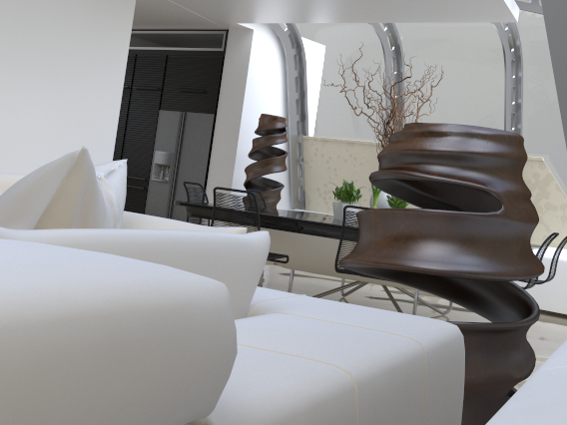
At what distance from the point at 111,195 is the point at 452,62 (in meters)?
9.01

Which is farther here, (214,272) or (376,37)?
(376,37)

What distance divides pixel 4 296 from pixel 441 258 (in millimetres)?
2064

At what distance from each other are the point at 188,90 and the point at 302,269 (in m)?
4.93

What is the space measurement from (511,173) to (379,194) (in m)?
5.13

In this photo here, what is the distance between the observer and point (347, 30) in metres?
11.0

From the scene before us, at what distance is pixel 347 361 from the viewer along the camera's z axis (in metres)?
1.52

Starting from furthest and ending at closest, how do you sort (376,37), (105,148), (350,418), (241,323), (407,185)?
(376,37)
(105,148)
(407,185)
(241,323)
(350,418)

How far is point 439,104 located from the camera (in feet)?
34.7

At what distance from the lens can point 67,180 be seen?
1.48 meters

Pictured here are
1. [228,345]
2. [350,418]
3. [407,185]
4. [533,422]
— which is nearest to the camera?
[228,345]

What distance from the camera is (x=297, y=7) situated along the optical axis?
30.5 feet

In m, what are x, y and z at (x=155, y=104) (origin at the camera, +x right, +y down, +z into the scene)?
(-1.73, -1.46, 11.97)

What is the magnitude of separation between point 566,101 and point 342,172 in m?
11.2

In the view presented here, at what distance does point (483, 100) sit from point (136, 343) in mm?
9833

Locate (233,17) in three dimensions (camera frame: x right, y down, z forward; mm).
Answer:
(-596, -2307, 10386)

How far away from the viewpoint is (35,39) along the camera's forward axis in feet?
26.2

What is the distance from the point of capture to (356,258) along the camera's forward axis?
278 cm

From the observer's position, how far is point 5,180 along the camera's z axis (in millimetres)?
2066

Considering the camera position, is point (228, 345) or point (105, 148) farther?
point (105, 148)

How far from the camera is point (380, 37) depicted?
409 inches

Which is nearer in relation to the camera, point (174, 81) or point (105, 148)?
point (105, 148)

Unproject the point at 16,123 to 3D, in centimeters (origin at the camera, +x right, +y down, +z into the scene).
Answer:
(-236, -79, 791)
